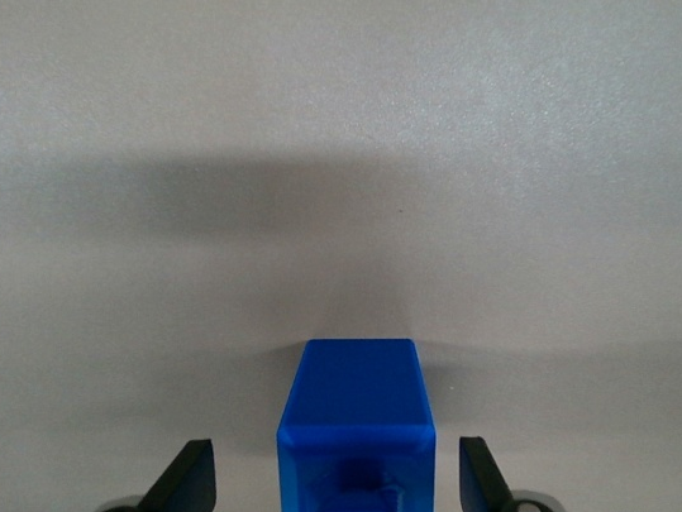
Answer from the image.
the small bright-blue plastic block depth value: 14 cm
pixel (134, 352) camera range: 21 cm
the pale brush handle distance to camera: not in this picture
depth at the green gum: not found
